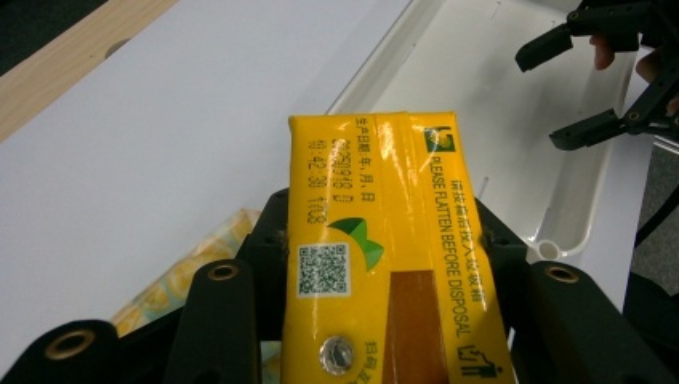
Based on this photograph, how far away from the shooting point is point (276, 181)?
11.39 inches

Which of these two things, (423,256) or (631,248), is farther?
(631,248)

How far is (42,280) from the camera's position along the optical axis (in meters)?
0.246

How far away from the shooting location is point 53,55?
35.7cm

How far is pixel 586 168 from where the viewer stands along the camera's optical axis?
0.913ft

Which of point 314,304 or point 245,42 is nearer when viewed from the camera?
point 314,304

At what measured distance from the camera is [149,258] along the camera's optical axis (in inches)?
10.10

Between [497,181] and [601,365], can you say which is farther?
[497,181]

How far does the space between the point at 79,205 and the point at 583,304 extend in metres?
0.326

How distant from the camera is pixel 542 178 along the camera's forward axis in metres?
0.301

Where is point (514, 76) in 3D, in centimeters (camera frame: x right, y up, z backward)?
(17.9, 11.9, -35.2)

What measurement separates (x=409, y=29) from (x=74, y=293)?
371 millimetres

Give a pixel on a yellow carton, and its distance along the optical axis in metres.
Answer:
(393, 240), 0.078 metres

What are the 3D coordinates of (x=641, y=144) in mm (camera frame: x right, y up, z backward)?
(282, 44, -322)

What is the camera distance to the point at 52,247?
256mm

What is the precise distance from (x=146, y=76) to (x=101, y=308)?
21.5cm

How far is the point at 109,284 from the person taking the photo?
24.7 centimetres

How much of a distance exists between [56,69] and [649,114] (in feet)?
1.644
